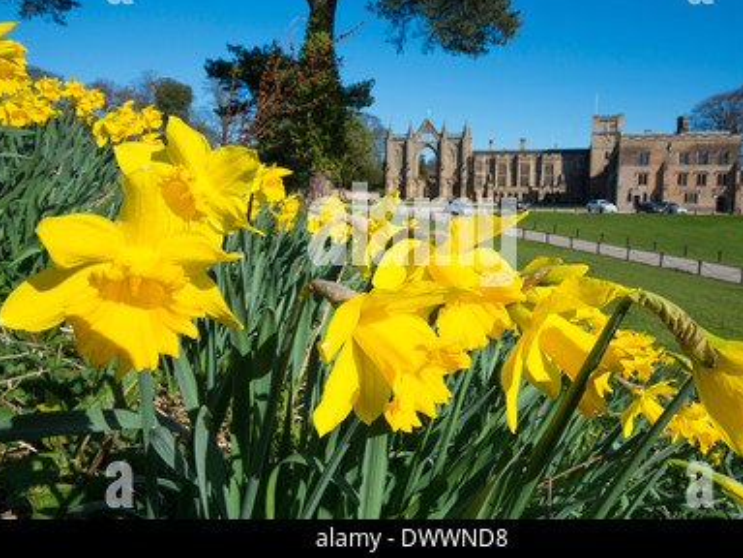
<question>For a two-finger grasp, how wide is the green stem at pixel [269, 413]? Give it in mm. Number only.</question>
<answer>9</answer>
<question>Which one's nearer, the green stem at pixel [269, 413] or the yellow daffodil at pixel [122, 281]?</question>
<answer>yellow daffodil</answer>
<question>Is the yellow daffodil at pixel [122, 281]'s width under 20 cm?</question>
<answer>Yes.</answer>
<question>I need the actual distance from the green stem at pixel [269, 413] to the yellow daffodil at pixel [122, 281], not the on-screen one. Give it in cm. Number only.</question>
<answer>8.8</answer>
